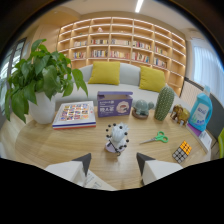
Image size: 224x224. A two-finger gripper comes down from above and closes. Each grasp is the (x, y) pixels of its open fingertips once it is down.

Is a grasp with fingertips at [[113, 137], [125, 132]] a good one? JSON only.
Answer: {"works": false, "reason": "too_narrow"}

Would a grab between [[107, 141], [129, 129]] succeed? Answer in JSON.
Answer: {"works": true}

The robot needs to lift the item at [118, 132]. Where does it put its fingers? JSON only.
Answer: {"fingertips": [[105, 140], [130, 127]]}

